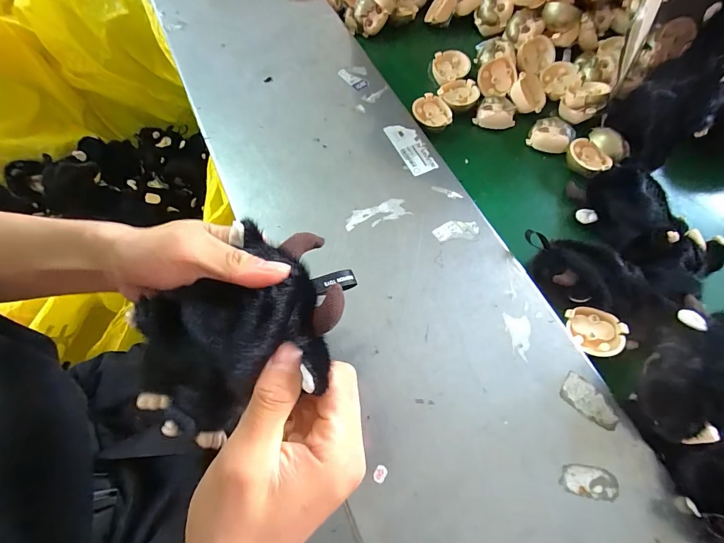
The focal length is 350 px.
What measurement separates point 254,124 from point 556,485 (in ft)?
1.587

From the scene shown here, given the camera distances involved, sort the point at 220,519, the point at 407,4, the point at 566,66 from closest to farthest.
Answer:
the point at 220,519 → the point at 566,66 → the point at 407,4

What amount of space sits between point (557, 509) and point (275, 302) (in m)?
0.269

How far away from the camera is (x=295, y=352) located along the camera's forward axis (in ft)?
0.620

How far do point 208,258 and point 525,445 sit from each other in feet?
0.923

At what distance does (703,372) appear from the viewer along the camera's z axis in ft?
0.839

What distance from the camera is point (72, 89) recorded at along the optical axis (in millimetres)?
764

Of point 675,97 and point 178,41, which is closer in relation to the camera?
point 675,97

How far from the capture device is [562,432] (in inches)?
11.44

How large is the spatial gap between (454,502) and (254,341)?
0.212m

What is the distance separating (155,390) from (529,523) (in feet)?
0.939

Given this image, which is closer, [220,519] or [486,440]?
[220,519]

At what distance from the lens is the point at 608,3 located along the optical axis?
489mm

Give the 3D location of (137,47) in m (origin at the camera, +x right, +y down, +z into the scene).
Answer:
(-0.474, -0.471, 0.740)

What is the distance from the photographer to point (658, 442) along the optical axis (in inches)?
11.03

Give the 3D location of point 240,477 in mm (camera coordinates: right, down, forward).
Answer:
(-54, 92, 157)

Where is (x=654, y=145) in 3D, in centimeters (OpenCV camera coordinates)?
(32.8, -14.2, 39.4)

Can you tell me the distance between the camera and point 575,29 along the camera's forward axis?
46.3 centimetres

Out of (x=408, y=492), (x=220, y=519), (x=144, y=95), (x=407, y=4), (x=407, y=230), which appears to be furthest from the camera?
(x=144, y=95)

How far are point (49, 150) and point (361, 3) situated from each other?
0.668 metres

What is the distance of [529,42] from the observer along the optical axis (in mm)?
467

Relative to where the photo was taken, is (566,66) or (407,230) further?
(566,66)

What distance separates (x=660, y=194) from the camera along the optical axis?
1.191 feet
